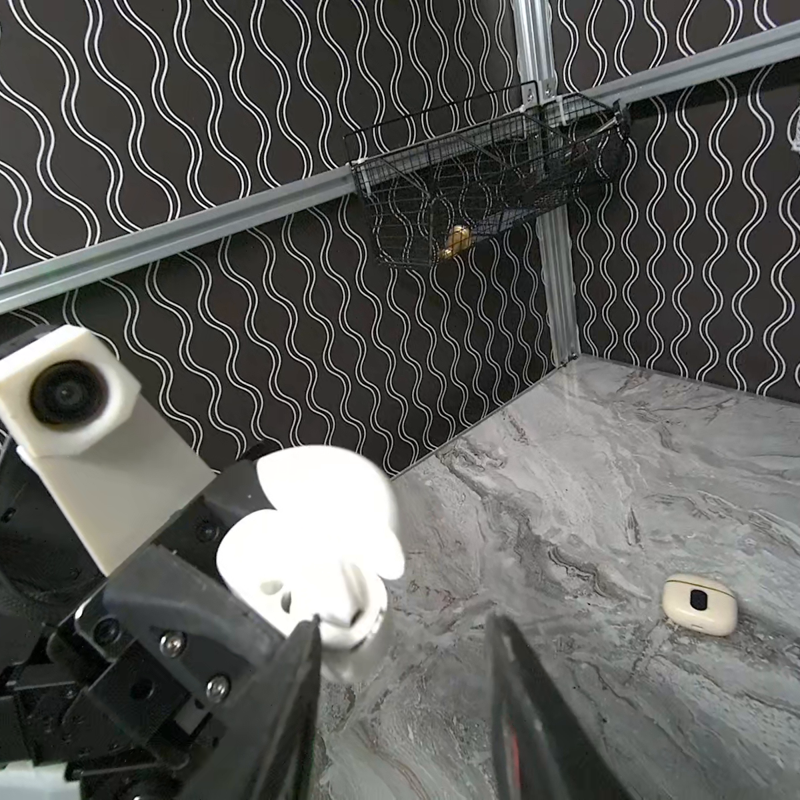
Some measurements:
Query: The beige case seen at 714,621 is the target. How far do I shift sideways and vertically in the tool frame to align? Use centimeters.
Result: right 25.6, down 23.4
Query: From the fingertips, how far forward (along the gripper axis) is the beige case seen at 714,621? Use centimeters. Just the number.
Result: 18.0
